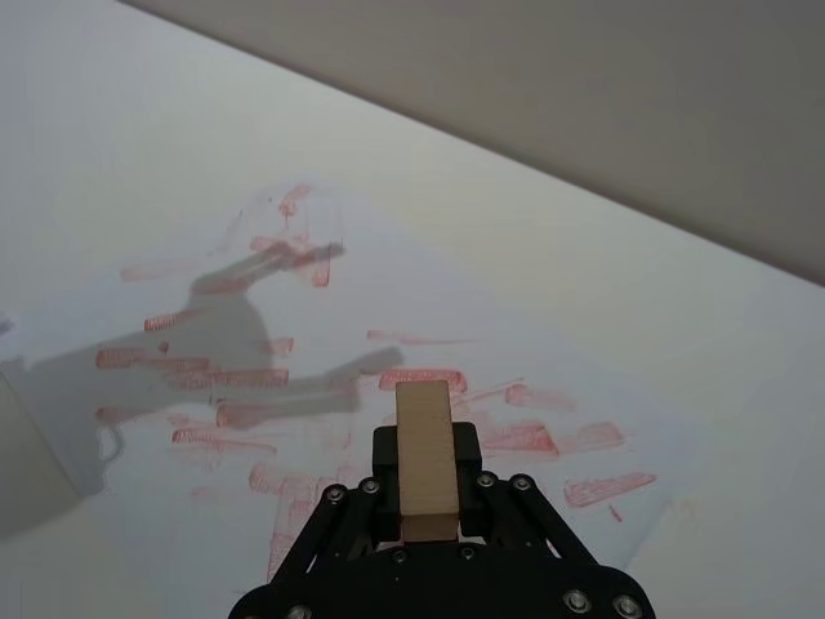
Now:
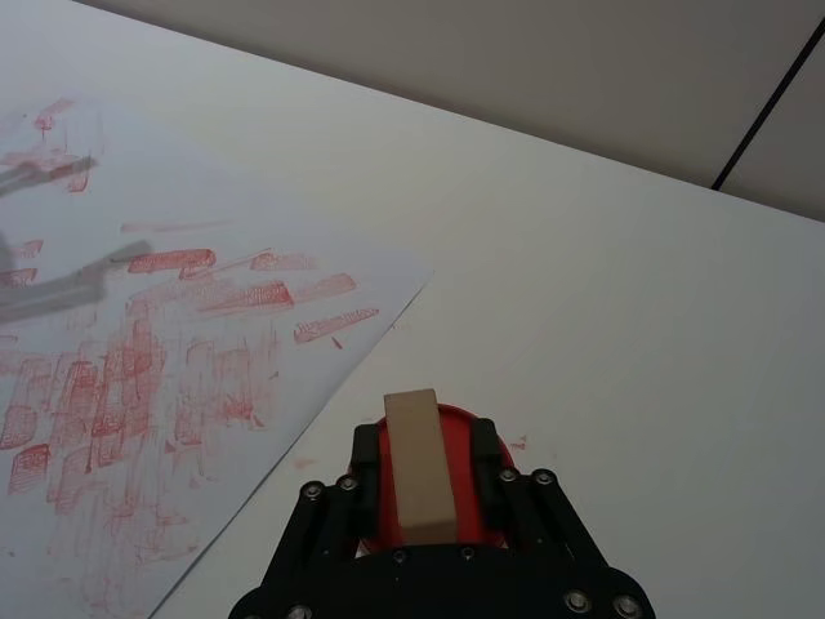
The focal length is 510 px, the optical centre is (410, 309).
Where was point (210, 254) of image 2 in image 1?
[461, 378]
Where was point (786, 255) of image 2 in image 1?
out of view
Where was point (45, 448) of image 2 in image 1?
hidden
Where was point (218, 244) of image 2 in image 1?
[469, 370]
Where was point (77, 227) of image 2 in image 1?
[325, 327]
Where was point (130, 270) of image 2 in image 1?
[381, 386]
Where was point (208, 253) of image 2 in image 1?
[458, 376]
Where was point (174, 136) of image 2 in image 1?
[410, 234]
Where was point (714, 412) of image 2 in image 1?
out of view
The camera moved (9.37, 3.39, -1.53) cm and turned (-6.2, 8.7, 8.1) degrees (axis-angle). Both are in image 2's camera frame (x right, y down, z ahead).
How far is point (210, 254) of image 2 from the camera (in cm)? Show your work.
In image 1: (461, 378)
Lens distortion: small
Without the rotation = (461, 378) rotated by (6.2, -8.7, -8.1) degrees = (389, 320)
Parallax in x = 389 − 210 = 179 px
Pixels from centre = 389 − 410 = -21 px
Depth = (focal length × move right − pixels from centre × move ahead) ÷ parallax = (510 × 9.37 − (-21) × (-1.53)) ÷ 179 = (4778.7 − 32.13) ÷ 179 = 4746.57 ÷ 179 = 26.5 cm
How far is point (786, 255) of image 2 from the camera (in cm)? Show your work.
In image 1: out of view, so can't triangulate
Depth by eye ≈ 28.6 cm
